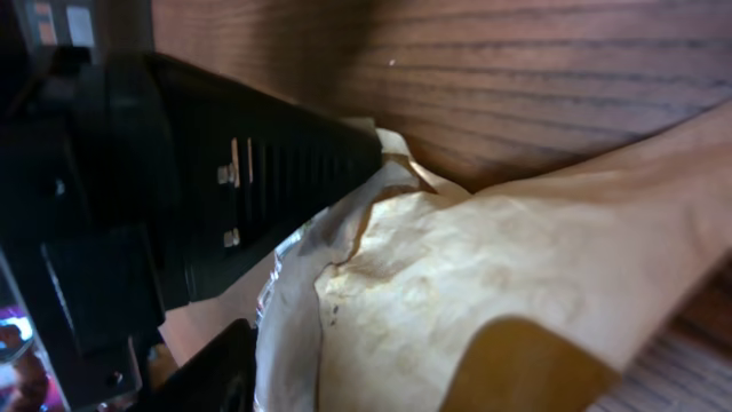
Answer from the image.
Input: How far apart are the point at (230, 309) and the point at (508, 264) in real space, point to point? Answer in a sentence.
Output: Going straight from the point at (230, 309) to the point at (508, 264) covers 0.266m.
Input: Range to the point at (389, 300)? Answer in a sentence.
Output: The distance between the camera and the point at (389, 300) comes out to 0.133m.
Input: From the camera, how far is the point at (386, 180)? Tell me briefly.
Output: The camera is separated from the point at (386, 180) by 0.142m.
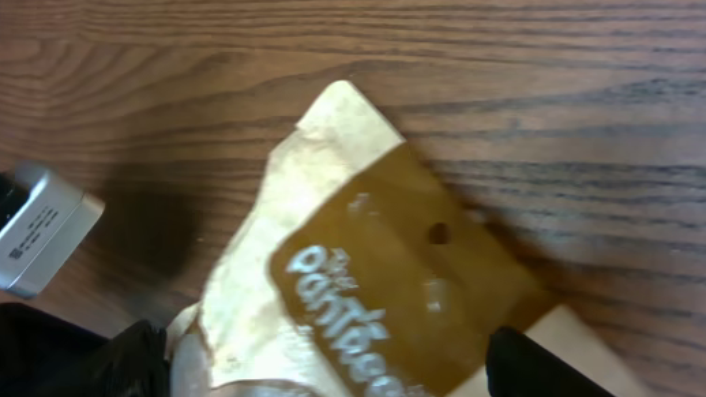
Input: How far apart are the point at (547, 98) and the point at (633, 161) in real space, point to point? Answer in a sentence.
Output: Going straight from the point at (547, 98) to the point at (633, 161) covers 0.032m.
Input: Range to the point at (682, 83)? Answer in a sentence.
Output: The distance between the camera and the point at (682, 83) comes out to 0.129m.
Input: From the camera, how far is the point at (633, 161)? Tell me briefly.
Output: The camera is separated from the point at (633, 161) by 0.135m.
